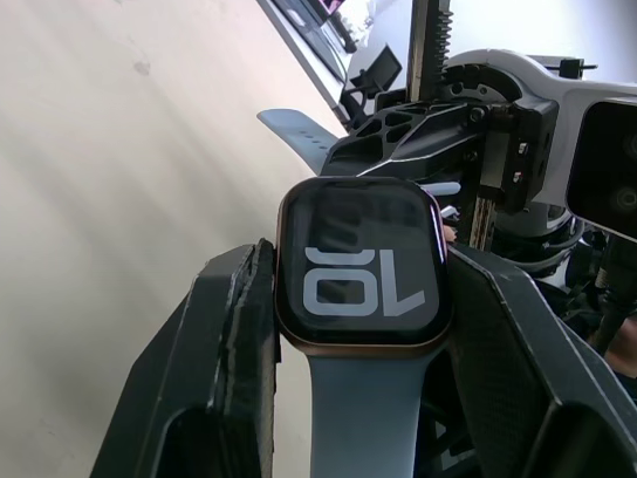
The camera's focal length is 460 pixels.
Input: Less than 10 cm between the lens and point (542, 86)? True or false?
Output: false
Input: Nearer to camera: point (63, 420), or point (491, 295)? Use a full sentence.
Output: In the comparison between point (63, 420) and point (491, 295), the closer to the camera is point (491, 295).
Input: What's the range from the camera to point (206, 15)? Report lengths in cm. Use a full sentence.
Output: Point (206, 15) is at a depth of 36.5 cm.
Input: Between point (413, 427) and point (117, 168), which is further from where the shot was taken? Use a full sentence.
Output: Checking point (117, 168) against point (413, 427), the farther from the camera turns out to be point (117, 168).
